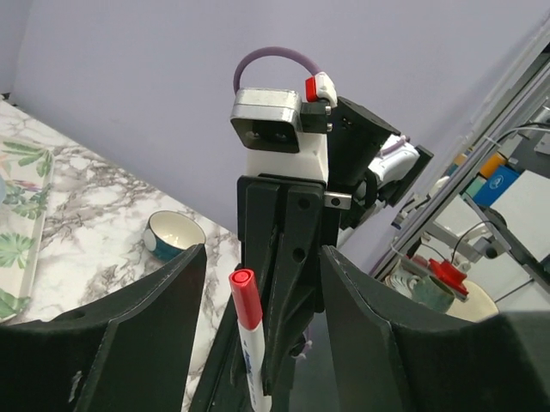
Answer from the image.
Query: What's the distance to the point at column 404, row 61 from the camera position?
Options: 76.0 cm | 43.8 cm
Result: 76.0 cm
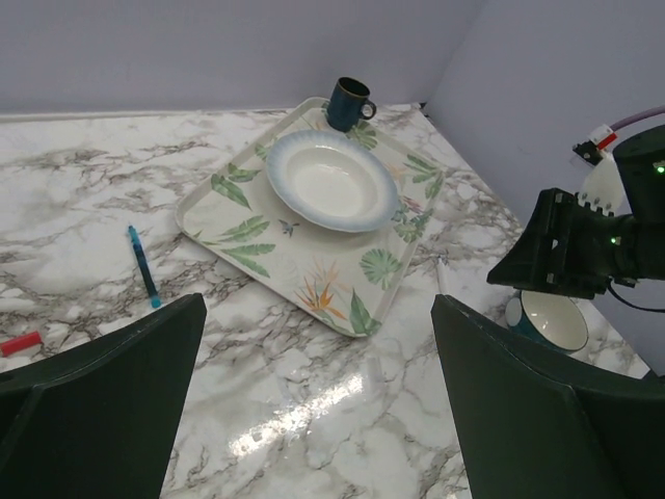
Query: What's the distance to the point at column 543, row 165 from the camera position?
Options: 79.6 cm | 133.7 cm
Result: 79.6 cm
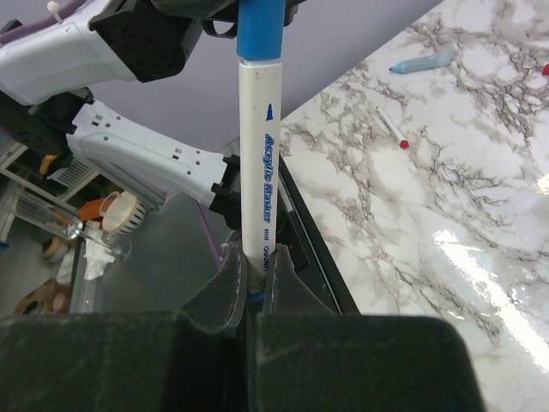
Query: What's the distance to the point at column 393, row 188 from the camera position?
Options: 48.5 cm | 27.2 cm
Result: 48.5 cm
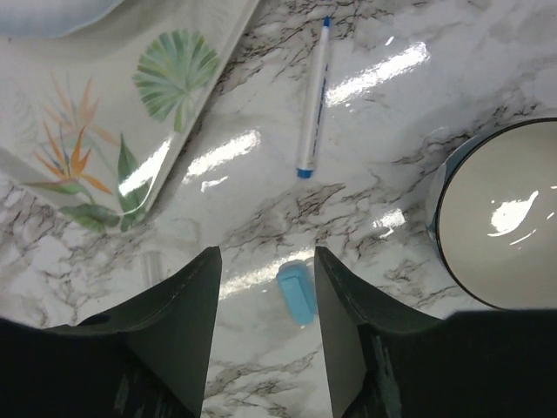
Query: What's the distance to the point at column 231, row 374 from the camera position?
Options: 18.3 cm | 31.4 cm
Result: 31.4 cm
